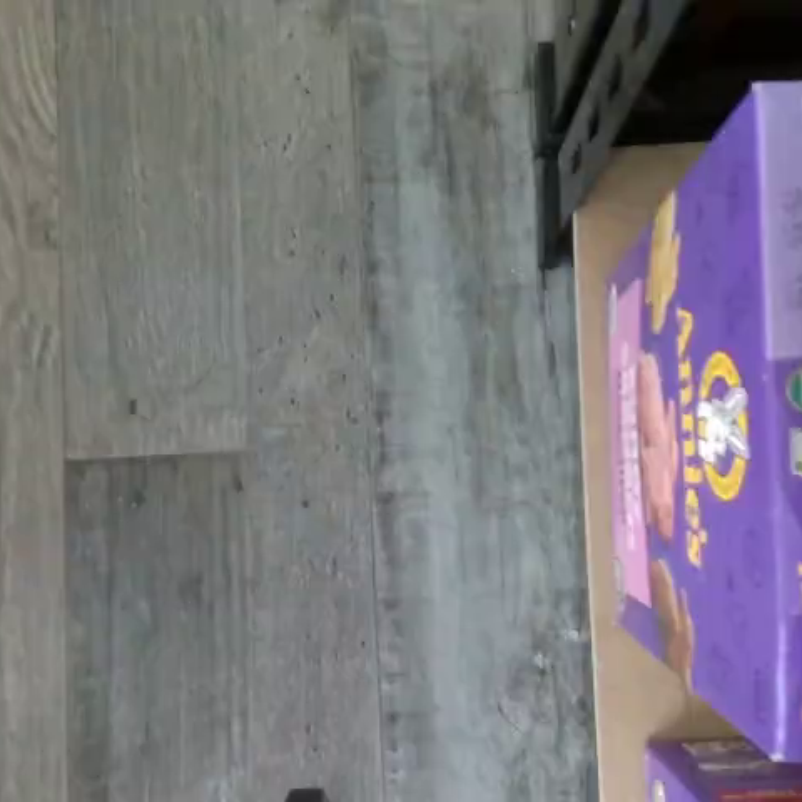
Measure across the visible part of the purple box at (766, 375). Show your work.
Physical size ≈ 13.5 cm
Opposite edges: (766, 84), (766, 751)
Size in pixels = 751 - 84 = 667 px
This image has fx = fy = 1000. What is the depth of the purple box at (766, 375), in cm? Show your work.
Depth = focal length × physical size / size in pixels = 1000 × 13.5 / 667 = 20.2 cm
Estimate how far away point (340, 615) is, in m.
0.46
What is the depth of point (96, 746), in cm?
45.7
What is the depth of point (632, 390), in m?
0.33
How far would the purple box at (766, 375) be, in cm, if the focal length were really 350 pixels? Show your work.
Depth = focal length × physical size / size in pixels = 350 × 13.5 / 667 = 7.1 cm
